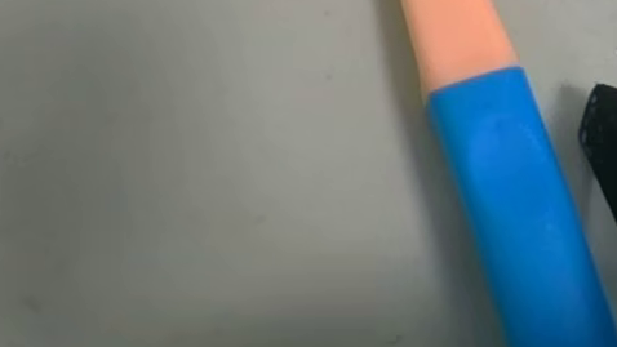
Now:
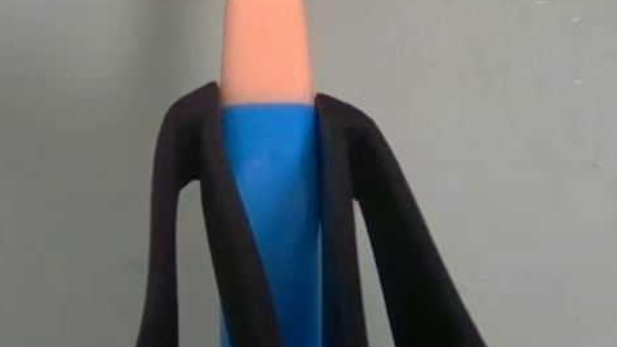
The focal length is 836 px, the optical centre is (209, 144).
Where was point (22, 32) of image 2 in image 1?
out of view
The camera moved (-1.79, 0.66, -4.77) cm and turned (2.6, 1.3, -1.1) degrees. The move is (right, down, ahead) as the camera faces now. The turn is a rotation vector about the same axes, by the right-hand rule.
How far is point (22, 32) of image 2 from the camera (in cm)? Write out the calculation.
In image 1: out of view, so can't triangulate
Estimated depth ≈ 20.1 cm
